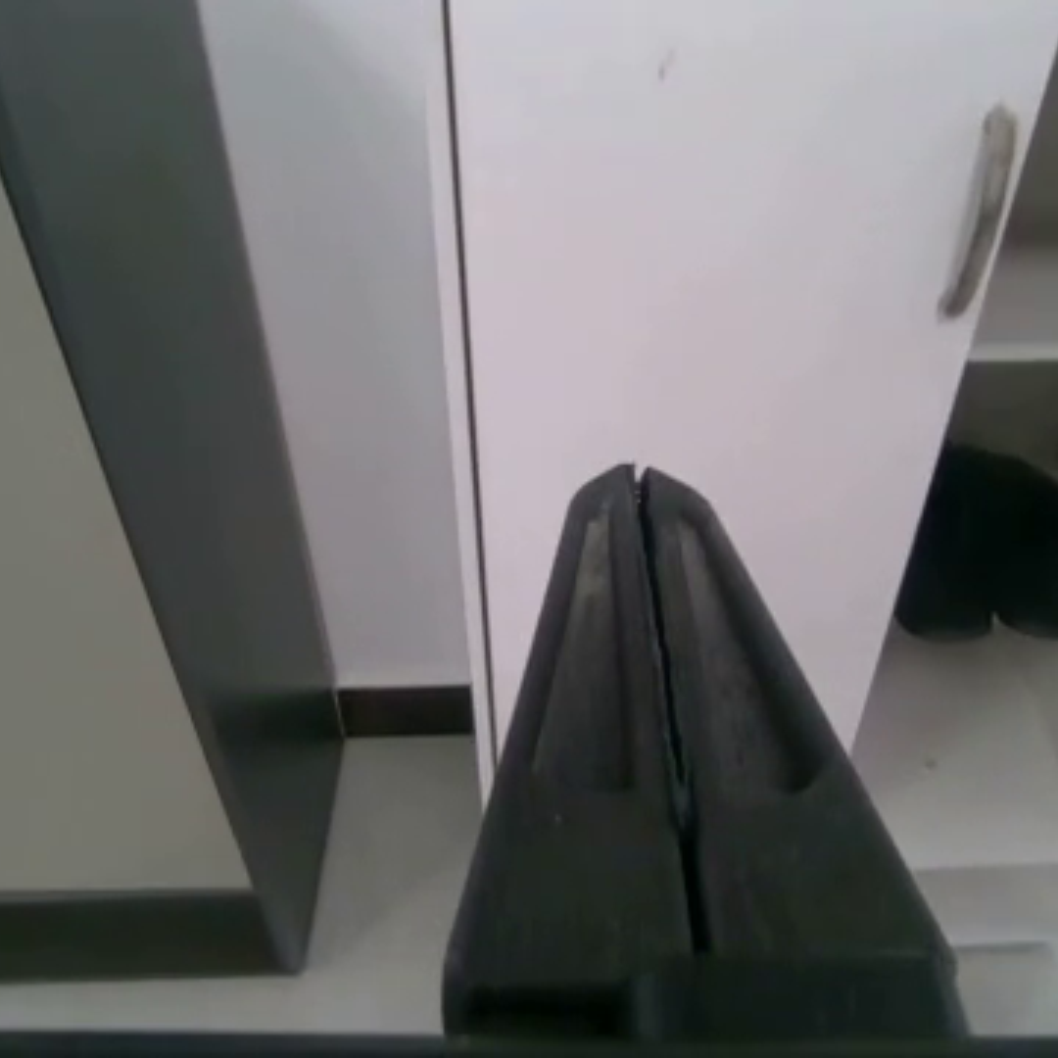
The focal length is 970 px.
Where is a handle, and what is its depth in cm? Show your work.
Location: (997, 127)
Edges: (959, 316), (1007, 110)
Span in pixels = √((1007 - 959)² + (316 - 110)²) = 212 px
Physical span ≈ 8.7 cm
Depth = focal length · physical span / span in pixels = 970 · 8.7 / 212 = 39.8 cm
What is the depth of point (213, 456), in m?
0.605
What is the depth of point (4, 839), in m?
0.646
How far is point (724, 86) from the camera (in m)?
0.376
